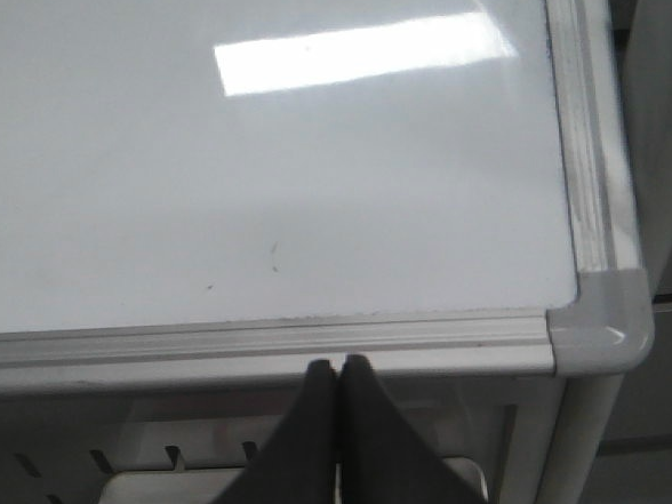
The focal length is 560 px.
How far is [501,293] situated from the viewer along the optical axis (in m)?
0.177

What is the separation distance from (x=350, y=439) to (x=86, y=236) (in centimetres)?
13.9

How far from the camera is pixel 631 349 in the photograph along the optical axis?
0.557 feet

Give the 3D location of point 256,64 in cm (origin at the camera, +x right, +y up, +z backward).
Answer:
(-2.8, 6.7, -20.0)

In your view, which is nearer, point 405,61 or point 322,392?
point 322,392

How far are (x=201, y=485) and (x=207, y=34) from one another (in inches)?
9.03

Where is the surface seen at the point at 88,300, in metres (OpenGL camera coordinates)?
(-0.081, -0.016, -0.185)

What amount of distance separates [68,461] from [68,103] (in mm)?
197

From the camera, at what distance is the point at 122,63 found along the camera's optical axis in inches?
7.92

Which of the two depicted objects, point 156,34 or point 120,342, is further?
point 156,34

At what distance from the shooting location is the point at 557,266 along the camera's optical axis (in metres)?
0.178

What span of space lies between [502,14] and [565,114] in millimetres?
44

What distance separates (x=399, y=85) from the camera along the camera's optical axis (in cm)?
19.6

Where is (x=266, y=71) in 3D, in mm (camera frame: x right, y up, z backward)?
(-25, 64, -199)

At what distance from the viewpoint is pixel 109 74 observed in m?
0.201

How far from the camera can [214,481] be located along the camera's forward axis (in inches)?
12.01

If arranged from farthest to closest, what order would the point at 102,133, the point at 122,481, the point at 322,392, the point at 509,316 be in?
the point at 122,481
the point at 102,133
the point at 509,316
the point at 322,392

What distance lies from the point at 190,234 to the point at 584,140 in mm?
134

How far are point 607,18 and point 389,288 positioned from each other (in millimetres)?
117

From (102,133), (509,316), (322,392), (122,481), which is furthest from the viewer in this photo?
(122,481)

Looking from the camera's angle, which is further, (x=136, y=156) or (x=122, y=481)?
(x=122, y=481)

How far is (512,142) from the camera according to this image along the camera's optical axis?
0.188m

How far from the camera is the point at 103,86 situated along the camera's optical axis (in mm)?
200
